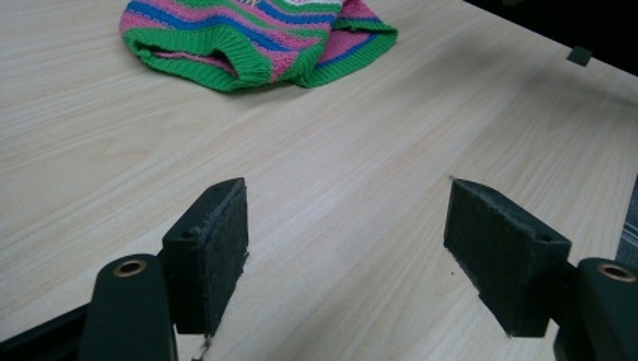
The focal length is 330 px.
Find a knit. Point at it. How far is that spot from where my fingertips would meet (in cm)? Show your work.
Where the fingertips would meet: at (347, 202), depth ≈ 11.4 cm
Knit: at (233, 44), depth ≈ 23.8 cm
Forward = object depth − fingertip depth = 23.8 − 11.4 = 12.4 cm
Right of the fingertips ≈ -7.2 cm
Down from the fingertips ≈ -10.7 cm
Distance = √(forward² + right² + down²) = √(12.4² + (-7.2)² + (-10.7)²) = 17.9 cm
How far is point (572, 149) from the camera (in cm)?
25.4
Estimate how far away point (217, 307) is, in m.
0.075
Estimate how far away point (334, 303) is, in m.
0.151
